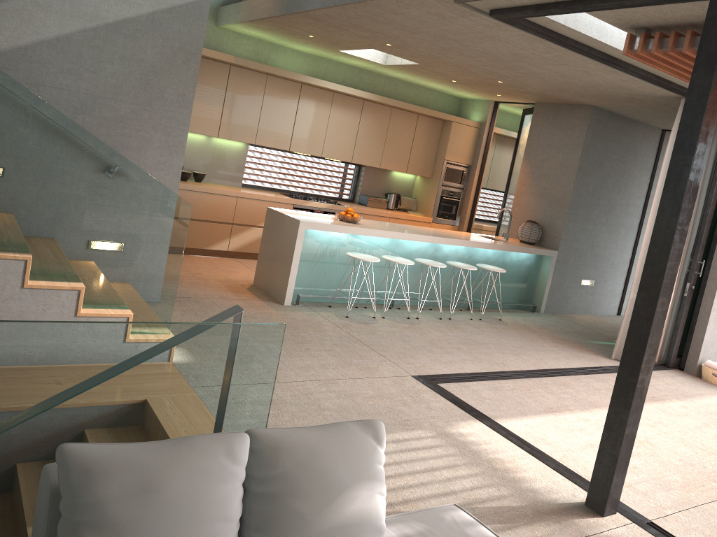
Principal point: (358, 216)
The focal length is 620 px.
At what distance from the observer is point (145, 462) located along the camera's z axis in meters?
1.49

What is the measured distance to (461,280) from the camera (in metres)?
7.94

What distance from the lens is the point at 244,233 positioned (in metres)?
8.22

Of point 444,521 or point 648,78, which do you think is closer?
point 444,521

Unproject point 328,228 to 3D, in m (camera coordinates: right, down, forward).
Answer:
(-0.31, 0.12, 6.50)

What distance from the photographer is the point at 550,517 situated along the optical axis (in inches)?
129

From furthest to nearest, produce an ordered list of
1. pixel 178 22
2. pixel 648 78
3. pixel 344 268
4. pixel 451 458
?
pixel 344 268 → pixel 648 78 → pixel 178 22 → pixel 451 458

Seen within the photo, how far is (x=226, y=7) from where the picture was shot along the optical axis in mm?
7870

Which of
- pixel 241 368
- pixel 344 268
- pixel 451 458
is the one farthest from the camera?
pixel 344 268

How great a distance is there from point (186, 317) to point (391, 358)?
5.95 ft

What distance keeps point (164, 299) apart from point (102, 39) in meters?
2.24

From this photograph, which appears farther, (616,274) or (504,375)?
(616,274)

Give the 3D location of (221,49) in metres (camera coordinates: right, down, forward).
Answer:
(-1.82, -2.22, 8.22)

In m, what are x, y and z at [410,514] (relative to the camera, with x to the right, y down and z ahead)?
(0.20, 1.13, 2.35)

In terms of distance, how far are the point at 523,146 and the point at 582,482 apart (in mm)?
6869

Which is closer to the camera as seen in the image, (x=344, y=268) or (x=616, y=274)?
(x=344, y=268)

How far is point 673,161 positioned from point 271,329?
2.31 m

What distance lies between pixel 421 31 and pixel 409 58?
1.67m

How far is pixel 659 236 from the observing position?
329 cm

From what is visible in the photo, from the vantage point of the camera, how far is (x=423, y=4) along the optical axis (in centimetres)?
496

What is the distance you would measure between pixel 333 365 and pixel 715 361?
4.89m

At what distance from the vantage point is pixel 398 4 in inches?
202

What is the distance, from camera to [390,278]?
730 cm
